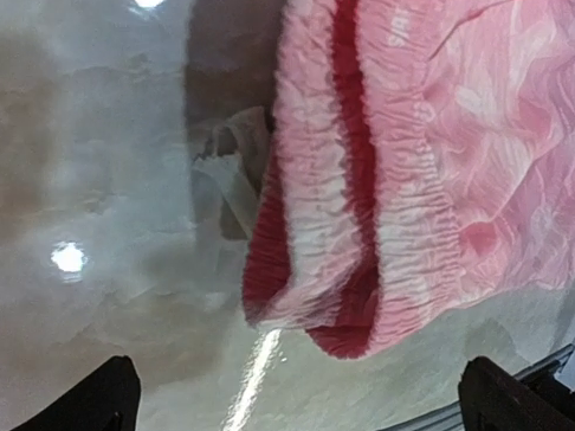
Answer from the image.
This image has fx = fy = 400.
**Question:** How far must I translate sideways so my jaws align with the pink cloth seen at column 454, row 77, in metres? Digits only. Positive means right.
**Answer:** +0.072

**Question:** Based on the wrist camera, what up or down move of the end effector aligns it with the pink cloth, in metres? Digits only. Count down as positive.
**Answer:** -0.056

**Question:** fingertips to the pink cloth, forward component along the gripper's axis only, in metres? Digits only.
**Answer:** 0.115

